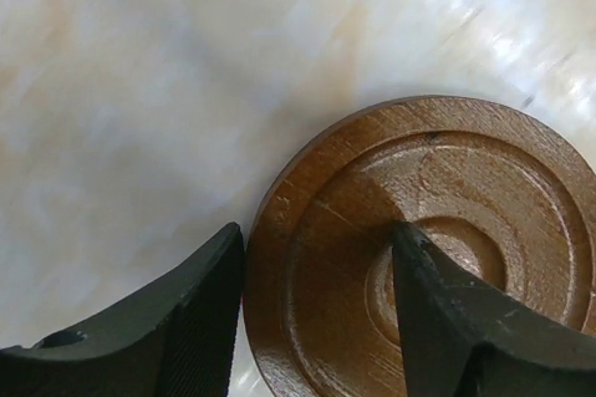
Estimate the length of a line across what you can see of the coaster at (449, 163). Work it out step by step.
Physical span ≈ 10.6 cm
Opposite edges: (260, 368), (581, 159)
Span in the image = √((581 - 260)² + (368 - 159)²) = 383 px
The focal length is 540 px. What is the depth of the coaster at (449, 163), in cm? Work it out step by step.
Depth = focal length × physical span / span in the image = 540 × 10.6 / 383 = 14.9 cm
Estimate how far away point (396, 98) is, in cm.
15.2
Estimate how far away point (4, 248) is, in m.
0.149
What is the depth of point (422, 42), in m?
0.150
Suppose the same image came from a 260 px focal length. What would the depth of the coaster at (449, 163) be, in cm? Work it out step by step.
Depth = focal length × physical span / span in the image = 260 × 10.6 / 383 = 7.2 cm
